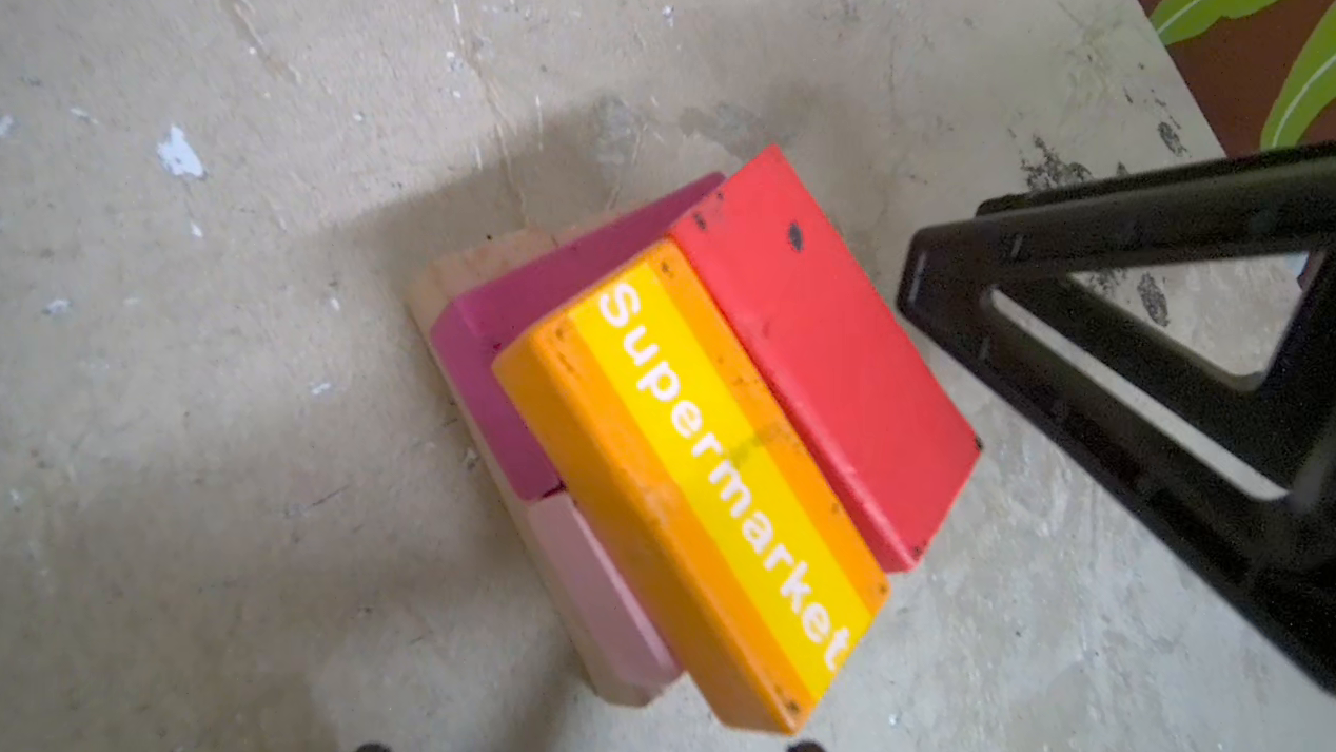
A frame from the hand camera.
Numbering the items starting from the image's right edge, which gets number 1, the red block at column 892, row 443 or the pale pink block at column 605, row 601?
The red block.
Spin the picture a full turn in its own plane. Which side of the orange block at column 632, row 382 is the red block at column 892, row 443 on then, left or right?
Right.
